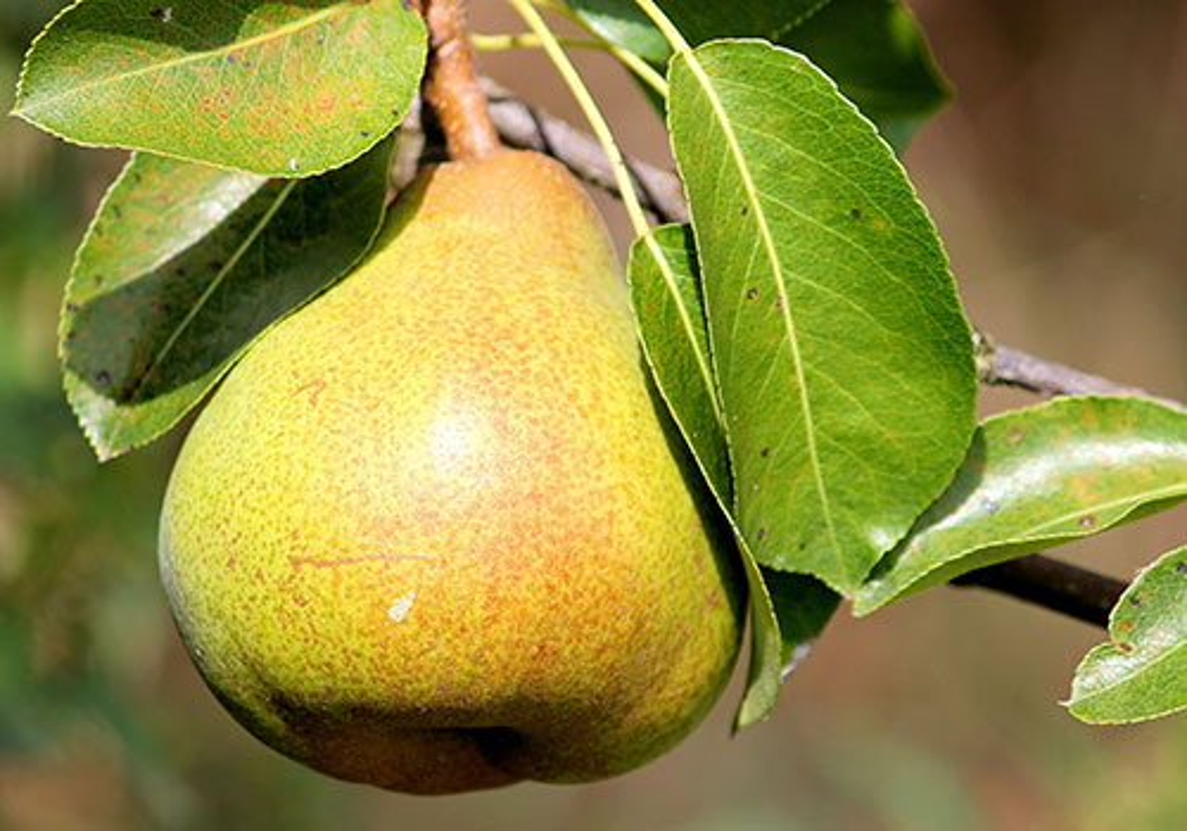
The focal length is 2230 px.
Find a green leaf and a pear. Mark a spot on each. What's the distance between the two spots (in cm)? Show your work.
Green leaf: pixel (817, 312), depth ≈ 30.3 cm
Pear: pixel (454, 511), depth ≈ 29.1 cm
Gap across the image ≈ 5.6 cm
Depth gap = 30.3 - 29.1 = 1.2 cm
Straight-line distance = √(gap across the image² + depth gap²) = √(5.6² + 1.2²) = 5.7 cm
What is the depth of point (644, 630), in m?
0.305
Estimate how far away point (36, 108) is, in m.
0.292
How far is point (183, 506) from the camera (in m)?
0.314
